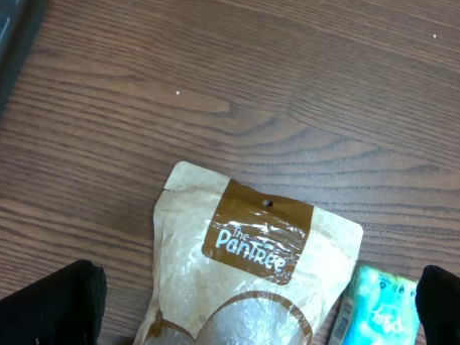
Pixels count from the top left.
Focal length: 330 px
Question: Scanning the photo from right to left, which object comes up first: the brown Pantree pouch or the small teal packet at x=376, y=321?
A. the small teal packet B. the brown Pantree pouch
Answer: A

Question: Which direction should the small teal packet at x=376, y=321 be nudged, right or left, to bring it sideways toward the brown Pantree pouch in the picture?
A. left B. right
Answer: A

